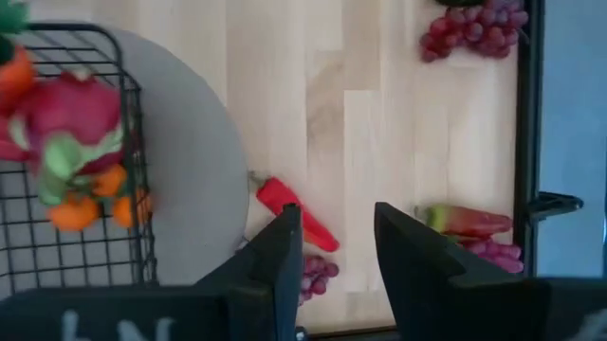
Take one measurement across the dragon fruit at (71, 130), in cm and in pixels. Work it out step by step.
Physical size ~ 8.7 cm
Opposite edges: (48, 80), (92, 173)
Size in pixels = sqrt((92 - 48)**2 + (173 - 80)**2) = 103 px
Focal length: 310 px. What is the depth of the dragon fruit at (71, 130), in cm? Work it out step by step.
Depth = focal length * physical size / size in pixels = 310 * 8.7 / 103 = 26.2 cm
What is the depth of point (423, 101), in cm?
39.9
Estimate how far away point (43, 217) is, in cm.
34.1
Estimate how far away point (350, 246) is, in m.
0.399
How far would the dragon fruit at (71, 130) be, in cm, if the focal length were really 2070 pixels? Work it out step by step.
Depth = focal length * physical size / size in pixels = 2070 * 8.7 / 103 = 174.8 cm
